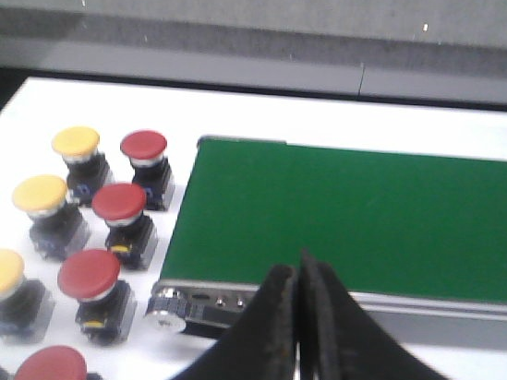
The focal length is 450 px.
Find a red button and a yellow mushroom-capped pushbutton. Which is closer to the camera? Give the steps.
Red button: pixel (50, 379), depth ~ 25.8 cm
Yellow mushroom-capped pushbutton: pixel (11, 260), depth ~ 31.0 cm
Comparison: 25.8 < 31.0
Closer to the camera: red button
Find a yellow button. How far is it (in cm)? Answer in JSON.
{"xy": [42, 193], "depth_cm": 35.1}
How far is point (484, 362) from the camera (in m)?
0.360
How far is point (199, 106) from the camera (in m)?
0.550
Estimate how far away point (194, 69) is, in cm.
55.9
